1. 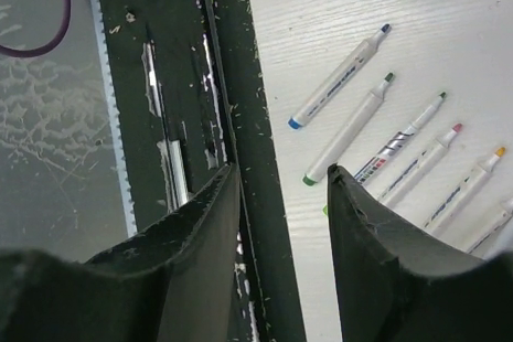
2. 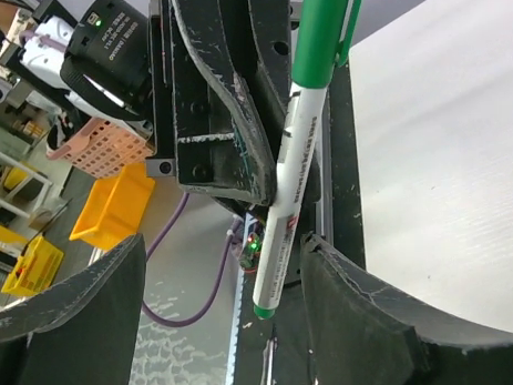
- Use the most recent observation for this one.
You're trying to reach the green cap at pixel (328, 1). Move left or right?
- right
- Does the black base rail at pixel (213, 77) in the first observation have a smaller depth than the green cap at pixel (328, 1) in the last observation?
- no
